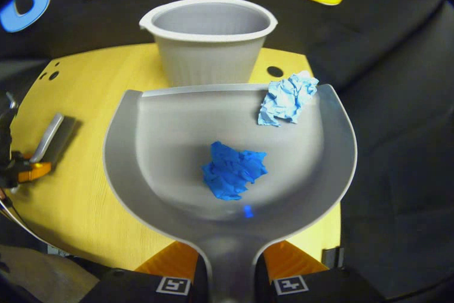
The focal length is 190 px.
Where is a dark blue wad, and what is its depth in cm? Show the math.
Position in the image: (233, 170)
Opposite edges: (203, 166), (256, 179)
Size in pixels = √((256 - 203)² + (179 - 166)²) = 55 px
Physical size ≈ 4.6 cm
Depth = focal length × physical size / size in pixels = 190 × 4.6 / 55 = 15.9 cm
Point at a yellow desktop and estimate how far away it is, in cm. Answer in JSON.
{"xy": [82, 190], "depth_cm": 30.5}
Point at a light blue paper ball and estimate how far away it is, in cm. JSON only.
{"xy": [287, 99], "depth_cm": 16.9}
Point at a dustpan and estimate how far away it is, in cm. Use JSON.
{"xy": [178, 137], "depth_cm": 17.1}
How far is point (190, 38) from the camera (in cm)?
20.5
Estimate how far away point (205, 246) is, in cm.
10.8
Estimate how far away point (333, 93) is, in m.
0.156
